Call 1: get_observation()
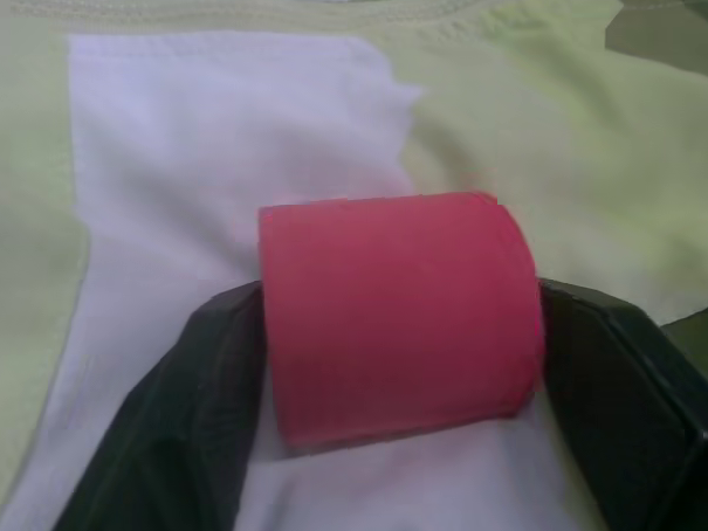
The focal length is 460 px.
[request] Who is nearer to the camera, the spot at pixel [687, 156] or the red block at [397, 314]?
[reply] The red block at [397, 314].
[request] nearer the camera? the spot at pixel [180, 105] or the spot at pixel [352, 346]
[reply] The spot at pixel [352, 346].
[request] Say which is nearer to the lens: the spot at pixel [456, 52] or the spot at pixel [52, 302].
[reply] The spot at pixel [52, 302].
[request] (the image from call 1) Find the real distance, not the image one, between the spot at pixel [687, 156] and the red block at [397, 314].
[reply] 9.3 cm.
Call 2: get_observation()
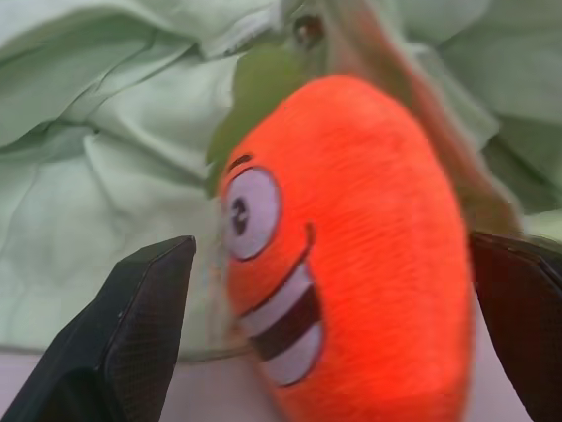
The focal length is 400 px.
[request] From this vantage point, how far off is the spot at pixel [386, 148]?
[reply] 7.9 cm.
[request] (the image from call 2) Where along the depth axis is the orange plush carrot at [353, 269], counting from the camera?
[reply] 7.4 cm.
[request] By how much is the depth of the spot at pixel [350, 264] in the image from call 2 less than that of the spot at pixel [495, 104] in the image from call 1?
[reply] 5.6 cm.
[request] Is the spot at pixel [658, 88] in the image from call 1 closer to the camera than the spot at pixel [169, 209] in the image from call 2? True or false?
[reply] True.
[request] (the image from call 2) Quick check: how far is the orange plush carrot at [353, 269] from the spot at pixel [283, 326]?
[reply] 2.0 cm.
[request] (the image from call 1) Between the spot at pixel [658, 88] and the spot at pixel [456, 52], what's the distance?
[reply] 5.9 cm.
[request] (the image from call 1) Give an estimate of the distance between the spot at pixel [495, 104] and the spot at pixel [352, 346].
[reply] 9.0 cm.
